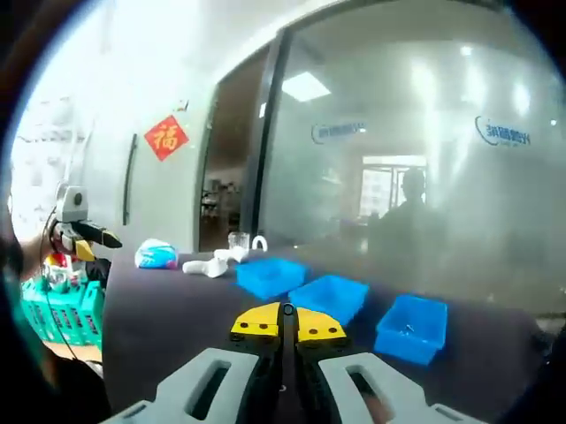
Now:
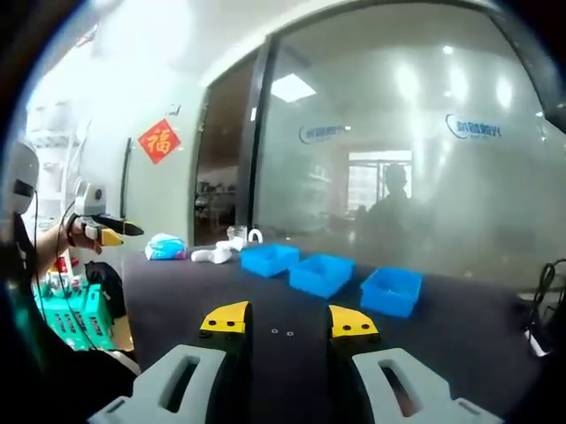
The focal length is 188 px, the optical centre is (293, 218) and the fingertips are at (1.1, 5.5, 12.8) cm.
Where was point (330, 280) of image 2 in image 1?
[338, 309]
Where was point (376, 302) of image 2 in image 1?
[393, 346]
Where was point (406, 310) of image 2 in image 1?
[427, 356]
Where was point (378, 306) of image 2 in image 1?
[395, 350]
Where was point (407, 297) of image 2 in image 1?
[431, 343]
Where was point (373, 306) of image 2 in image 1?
[389, 350]
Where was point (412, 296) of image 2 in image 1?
[439, 342]
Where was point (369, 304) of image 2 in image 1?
[384, 347]
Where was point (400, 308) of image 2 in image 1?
[420, 354]
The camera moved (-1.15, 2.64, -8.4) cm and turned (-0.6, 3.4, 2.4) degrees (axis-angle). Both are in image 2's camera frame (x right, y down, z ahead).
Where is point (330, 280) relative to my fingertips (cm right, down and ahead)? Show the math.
In image 1: (338, 309)
Lens distortion: too large to triangulate
Depth by eye ~ 37.4 cm
Right of the camera ~ 7.7 cm
Down from the camera ~ 13.1 cm
From the fingertips = (right, down, depth) - fingertips = (7.7, 13.1, 37.4) - (1.1, 5.5, 12.8) = (6.6, 7.6, 24.6) cm
Between the fingers? no
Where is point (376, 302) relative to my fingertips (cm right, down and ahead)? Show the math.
In image 1: (393, 346)
Lens distortion: too large to triangulate
Depth by eye ~ 31.3 cm
Right of the camera ~ 16.1 cm
Down from the camera ~ 16.4 cm
From the fingertips = (right, down, depth) - fingertips = (16.1, 16.4, 31.3) - (1.1, 5.5, 12.8) = (15.0, 10.9, 18.5) cm
Between the fingers? no
